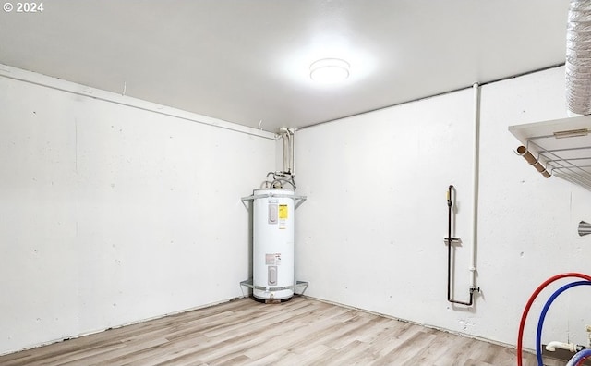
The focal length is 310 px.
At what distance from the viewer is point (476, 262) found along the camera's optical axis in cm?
261

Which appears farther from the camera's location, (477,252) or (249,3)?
(477,252)

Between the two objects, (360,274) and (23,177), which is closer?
(23,177)

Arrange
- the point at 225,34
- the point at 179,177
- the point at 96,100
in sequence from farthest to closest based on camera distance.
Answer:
the point at 179,177 > the point at 96,100 > the point at 225,34

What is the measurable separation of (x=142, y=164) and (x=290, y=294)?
7.15 feet

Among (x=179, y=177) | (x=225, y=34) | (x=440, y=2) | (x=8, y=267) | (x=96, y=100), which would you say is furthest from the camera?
(x=179, y=177)

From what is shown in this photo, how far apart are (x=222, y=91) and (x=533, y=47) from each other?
2.39 meters

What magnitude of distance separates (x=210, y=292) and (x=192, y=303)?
225 mm

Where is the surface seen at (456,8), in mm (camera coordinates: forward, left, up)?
(1662, -859, 928)

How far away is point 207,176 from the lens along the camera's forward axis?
3604 millimetres

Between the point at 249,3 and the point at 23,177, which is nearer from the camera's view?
the point at 249,3

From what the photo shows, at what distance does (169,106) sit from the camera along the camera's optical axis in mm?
3279

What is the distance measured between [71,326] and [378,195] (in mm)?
3010

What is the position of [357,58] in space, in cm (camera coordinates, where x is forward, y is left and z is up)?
(222, -44, 88)

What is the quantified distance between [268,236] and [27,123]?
2.43 meters

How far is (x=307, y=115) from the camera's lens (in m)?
3.60

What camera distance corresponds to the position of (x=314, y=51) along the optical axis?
2.11 m

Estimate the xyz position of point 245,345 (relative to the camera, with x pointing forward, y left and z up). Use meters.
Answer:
(2.47, 0.40, -1.28)

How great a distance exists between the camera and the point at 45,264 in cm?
247

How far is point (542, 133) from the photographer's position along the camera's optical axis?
105 cm

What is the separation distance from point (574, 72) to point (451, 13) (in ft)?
2.61

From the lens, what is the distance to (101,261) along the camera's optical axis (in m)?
2.76

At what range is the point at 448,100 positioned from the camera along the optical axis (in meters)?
2.84
